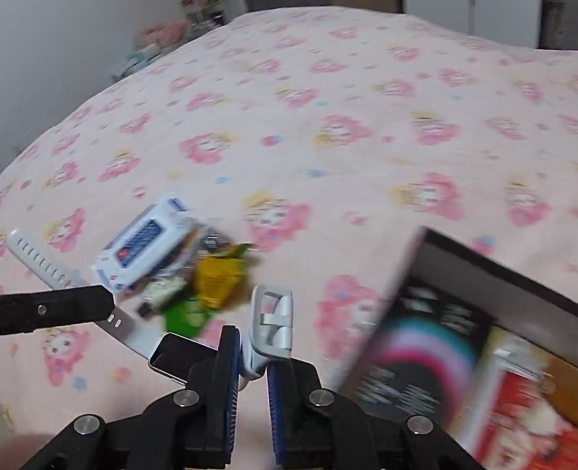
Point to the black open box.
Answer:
(527, 301)

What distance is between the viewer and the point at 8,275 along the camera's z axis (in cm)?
40.7

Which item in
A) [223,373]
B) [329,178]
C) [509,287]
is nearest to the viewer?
[223,373]

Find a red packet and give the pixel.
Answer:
(535, 433)

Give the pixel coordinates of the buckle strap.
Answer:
(272, 328)

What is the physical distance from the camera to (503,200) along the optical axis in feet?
1.267

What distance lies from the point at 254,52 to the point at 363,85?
0.382 meters

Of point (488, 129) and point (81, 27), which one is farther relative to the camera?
point (81, 27)

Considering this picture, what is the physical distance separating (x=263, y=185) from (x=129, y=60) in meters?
2.007

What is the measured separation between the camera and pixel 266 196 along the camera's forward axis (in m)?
0.446

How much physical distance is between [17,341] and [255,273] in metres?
0.369

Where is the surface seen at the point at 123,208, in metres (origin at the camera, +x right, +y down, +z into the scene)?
(-0.258, -0.044, 0.462)

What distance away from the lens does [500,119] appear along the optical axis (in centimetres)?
51.0

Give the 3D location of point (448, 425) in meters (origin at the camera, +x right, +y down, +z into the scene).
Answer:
(0.137, 0.152, 0.212)

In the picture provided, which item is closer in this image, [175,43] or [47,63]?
[47,63]

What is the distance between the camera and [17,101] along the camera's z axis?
4.371ft

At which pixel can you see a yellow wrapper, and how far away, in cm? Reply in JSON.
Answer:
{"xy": [222, 277], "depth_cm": 34.4}

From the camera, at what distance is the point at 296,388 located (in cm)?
8.4

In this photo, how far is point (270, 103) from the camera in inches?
24.07

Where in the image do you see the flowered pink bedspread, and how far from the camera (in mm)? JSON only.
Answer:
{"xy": [361, 111], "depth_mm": 553}

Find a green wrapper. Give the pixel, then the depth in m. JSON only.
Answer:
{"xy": [188, 315], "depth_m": 0.346}

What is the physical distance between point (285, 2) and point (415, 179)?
255.6cm

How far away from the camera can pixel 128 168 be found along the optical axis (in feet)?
1.733
